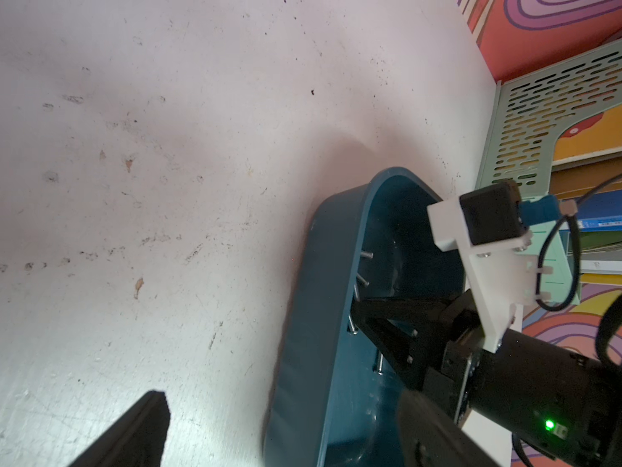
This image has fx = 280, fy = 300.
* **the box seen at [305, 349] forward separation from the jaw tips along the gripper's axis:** 8.2 centimeters
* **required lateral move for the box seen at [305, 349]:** Right
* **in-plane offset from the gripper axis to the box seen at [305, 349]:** Right 1.8 centimeters; down 5.8 centimeters
